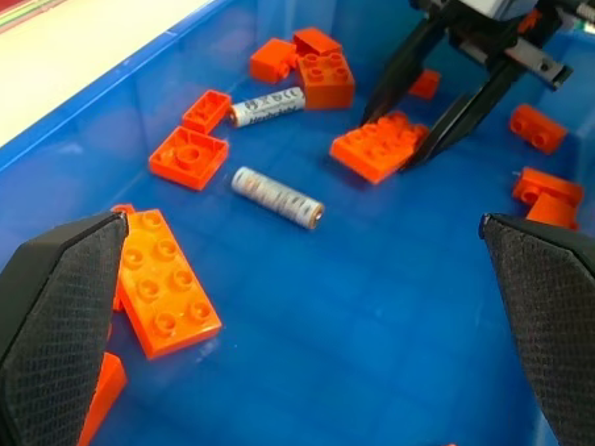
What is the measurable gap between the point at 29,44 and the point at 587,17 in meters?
0.337

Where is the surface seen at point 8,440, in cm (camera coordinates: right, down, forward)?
(-3.3, 2.5, 5.9)

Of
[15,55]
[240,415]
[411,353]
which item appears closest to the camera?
[240,415]

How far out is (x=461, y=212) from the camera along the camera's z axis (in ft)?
0.895

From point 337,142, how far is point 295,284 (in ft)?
0.273

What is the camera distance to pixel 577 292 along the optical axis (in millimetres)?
77

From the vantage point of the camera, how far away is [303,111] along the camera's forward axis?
0.313 m

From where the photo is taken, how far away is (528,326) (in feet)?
0.297

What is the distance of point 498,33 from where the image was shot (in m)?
0.258

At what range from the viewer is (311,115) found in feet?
1.025

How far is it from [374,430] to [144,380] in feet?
0.285

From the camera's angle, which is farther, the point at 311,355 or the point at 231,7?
the point at 231,7

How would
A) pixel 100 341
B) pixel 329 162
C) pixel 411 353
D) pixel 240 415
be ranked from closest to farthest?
1. pixel 100 341
2. pixel 240 415
3. pixel 411 353
4. pixel 329 162

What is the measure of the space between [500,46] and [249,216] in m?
0.151

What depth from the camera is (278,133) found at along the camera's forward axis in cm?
29.7

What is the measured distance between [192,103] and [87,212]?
0.090 meters

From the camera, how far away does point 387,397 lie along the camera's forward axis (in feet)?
0.670

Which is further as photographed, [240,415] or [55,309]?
[240,415]

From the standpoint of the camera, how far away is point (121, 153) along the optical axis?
24.4 cm

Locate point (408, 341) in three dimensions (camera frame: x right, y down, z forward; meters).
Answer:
(0.045, 0.049, 0.222)

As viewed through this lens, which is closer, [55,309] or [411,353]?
[55,309]

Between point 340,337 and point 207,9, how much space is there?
18.5 centimetres

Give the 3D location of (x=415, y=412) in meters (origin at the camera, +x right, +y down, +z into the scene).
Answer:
(0.043, 0.070, 0.202)
